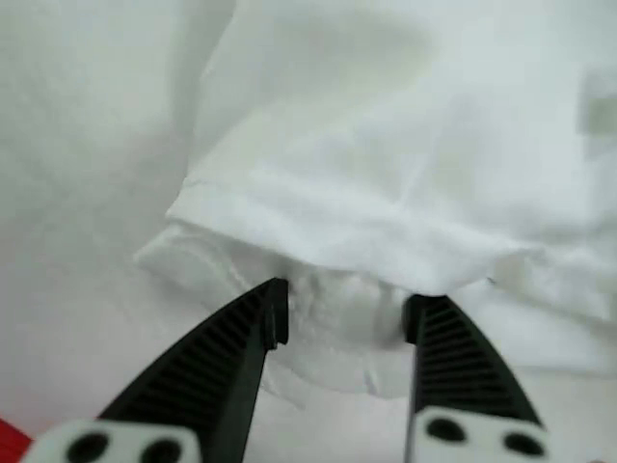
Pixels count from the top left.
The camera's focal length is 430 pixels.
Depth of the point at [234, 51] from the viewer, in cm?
14.5 centimetres
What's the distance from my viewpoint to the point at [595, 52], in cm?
13.8 centimetres
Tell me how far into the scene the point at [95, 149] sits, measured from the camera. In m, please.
0.166 metres
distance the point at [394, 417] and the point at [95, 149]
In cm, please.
16.7 centimetres
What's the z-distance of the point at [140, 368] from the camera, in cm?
19.7 centimetres
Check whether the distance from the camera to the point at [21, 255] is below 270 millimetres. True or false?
true
